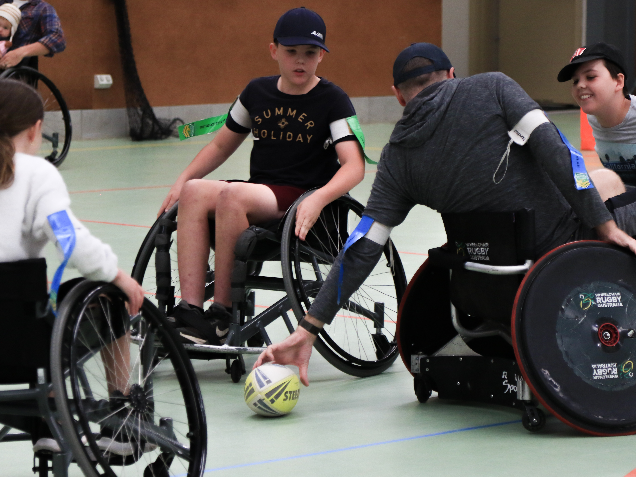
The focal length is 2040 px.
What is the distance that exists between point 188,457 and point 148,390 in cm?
15

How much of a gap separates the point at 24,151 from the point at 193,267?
2.06m

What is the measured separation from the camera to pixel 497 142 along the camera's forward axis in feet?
15.7

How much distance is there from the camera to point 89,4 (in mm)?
19889

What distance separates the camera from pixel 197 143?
66.7 feet

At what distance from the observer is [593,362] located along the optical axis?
4.59 metres

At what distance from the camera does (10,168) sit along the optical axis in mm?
3614

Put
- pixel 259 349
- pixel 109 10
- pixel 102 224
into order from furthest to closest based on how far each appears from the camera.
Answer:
pixel 109 10 > pixel 102 224 > pixel 259 349

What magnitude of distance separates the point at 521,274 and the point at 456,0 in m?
24.7

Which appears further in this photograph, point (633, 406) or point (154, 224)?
point (154, 224)

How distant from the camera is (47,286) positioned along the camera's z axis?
152 inches

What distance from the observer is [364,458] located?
174 inches

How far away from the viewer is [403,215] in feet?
17.0

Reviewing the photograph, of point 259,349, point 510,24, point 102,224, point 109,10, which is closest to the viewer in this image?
point 259,349

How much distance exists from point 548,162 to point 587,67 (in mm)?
992

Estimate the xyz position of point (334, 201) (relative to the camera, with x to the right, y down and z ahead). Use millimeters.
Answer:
(50, -109, 6006)

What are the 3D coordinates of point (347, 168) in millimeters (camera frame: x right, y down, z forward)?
(84, -203, 5922)

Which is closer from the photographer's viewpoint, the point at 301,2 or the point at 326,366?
the point at 326,366

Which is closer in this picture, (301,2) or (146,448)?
(146,448)

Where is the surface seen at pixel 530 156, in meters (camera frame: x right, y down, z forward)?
(0.50, -0.19, 4.83)

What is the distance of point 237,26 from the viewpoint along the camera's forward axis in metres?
22.4

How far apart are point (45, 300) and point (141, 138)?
55.3 ft

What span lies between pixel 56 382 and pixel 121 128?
17725 mm
